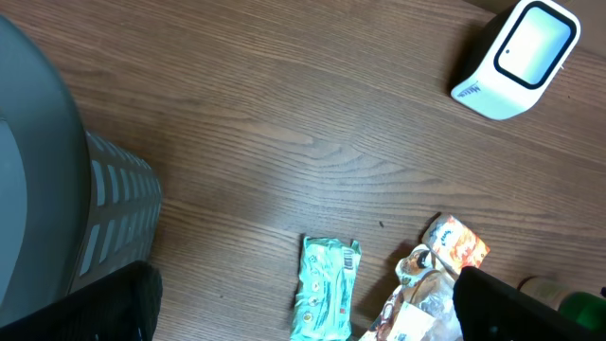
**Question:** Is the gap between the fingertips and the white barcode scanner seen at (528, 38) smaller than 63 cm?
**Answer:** yes

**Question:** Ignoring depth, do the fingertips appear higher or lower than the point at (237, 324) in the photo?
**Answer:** higher

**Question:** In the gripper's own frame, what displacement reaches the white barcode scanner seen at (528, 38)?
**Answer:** right by 26.4 cm, then up by 5.5 cm, then forward by 32.1 cm

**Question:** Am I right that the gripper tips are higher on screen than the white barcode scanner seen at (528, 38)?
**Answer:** no

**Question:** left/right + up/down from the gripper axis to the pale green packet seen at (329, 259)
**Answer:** right by 3.0 cm, then down by 18.4 cm

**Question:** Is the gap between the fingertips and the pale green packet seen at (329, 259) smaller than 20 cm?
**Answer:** no

